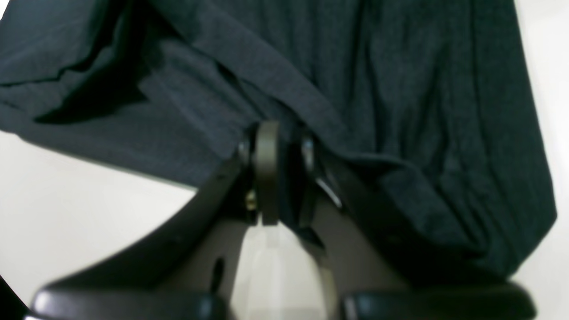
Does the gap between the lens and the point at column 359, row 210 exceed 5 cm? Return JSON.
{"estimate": true}
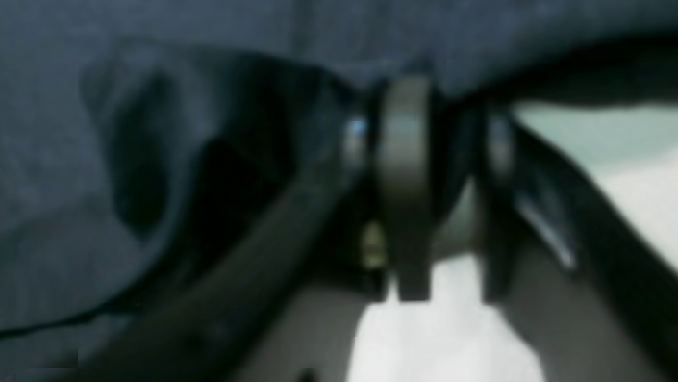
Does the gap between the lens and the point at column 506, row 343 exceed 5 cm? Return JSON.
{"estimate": true}
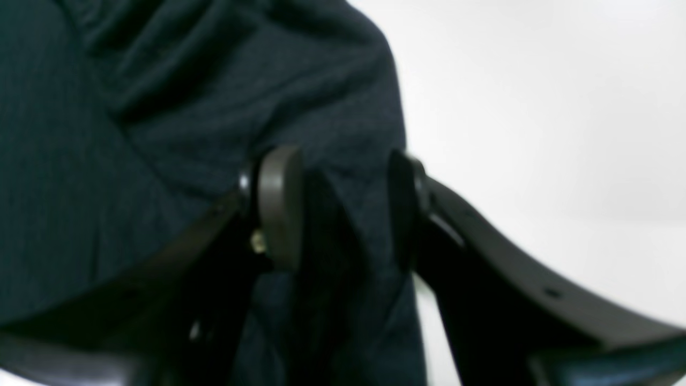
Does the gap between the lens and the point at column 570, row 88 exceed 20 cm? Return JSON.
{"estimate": false}
